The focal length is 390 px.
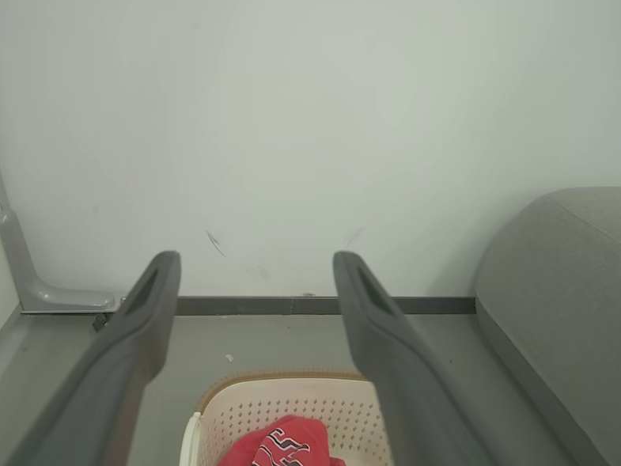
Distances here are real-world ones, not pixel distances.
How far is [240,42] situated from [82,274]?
19.61 inches

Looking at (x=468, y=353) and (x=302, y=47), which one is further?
(x=468, y=353)

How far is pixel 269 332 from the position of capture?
2.492 feet

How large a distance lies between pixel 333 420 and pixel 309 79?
18.94 inches

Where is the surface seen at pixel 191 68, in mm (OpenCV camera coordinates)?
(-171, -237, 531)

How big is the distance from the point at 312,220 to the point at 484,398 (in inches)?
16.45

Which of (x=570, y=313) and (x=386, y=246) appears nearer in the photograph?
(x=570, y=313)

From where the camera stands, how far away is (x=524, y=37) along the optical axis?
1.900 ft

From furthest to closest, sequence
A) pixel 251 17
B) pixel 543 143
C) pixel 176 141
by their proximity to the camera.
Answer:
1. pixel 543 143
2. pixel 176 141
3. pixel 251 17

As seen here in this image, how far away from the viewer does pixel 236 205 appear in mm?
664

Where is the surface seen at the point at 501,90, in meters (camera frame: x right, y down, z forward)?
(0.292, -0.220, 0.621)

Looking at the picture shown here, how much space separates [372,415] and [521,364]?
28.9 centimetres

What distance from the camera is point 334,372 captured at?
507 mm

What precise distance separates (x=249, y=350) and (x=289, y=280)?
0.151 metres

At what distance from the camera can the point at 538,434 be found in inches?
26.12

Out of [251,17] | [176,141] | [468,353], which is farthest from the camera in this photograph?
[468,353]

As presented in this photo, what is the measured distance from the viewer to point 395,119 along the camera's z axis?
62.2cm

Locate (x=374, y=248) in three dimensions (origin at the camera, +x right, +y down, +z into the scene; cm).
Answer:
(11.8, 2.9, 76.3)

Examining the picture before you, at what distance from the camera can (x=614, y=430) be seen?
50.3 centimetres

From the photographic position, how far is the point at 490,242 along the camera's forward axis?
79.2 centimetres

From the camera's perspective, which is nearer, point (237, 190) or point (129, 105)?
point (129, 105)

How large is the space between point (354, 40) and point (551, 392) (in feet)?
1.890

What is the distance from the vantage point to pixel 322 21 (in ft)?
1.730
